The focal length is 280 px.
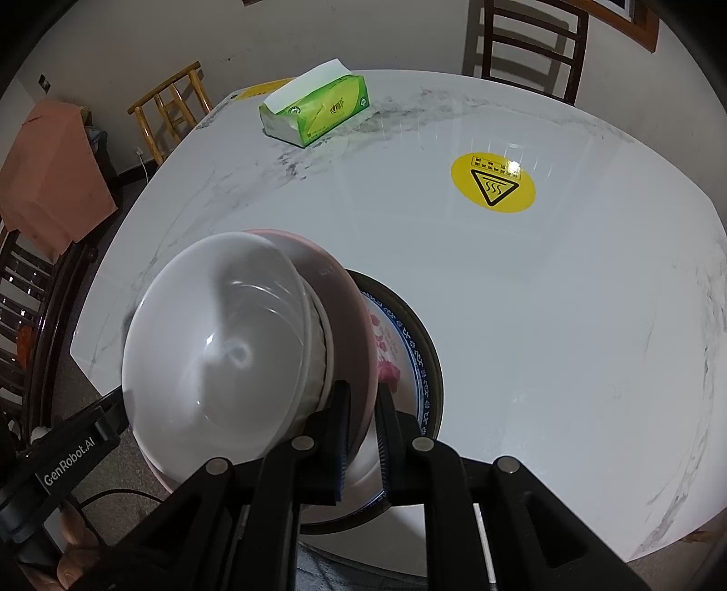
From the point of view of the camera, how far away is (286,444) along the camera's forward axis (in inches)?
2.94

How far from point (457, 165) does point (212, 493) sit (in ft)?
1.103

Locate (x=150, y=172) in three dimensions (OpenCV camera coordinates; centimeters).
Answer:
(-157.2, -107.2, 145.9)

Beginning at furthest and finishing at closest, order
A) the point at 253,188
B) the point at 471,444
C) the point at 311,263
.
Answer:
the point at 253,188 > the point at 471,444 > the point at 311,263

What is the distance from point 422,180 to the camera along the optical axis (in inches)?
10.47

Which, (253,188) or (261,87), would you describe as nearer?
(253,188)

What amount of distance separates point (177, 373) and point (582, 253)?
1.156 feet

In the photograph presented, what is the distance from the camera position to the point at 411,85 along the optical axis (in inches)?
13.97

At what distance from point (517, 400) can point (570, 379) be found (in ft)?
0.176

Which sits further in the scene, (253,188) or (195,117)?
(195,117)

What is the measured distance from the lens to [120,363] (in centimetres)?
25.8

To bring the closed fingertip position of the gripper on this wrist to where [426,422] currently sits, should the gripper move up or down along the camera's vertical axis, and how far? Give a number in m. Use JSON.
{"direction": "down", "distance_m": 0.032}

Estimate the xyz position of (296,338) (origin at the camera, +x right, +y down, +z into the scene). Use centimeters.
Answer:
(-3.3, 1.3, 14.4)

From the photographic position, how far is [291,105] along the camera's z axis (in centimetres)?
27.5

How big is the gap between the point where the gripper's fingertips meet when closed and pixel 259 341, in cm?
6.6

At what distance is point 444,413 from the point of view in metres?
0.188

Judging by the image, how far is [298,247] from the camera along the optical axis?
0.425 ft

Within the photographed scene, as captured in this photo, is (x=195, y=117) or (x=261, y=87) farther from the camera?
(x=195, y=117)

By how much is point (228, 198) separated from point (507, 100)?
468mm

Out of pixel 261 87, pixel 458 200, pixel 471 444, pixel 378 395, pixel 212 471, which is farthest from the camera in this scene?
pixel 261 87

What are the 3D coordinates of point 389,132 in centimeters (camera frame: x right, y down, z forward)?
(4.0, -23.8, 30.6)

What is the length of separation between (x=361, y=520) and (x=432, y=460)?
118mm

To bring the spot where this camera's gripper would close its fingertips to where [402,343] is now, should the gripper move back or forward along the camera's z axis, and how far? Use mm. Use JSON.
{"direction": "forward", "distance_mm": 42}

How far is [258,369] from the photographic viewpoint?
0.149 meters

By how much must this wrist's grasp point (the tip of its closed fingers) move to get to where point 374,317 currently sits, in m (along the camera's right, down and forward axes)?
(0.009, -0.035, 0.054)

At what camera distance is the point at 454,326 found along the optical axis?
209mm

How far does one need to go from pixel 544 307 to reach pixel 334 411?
0.661ft
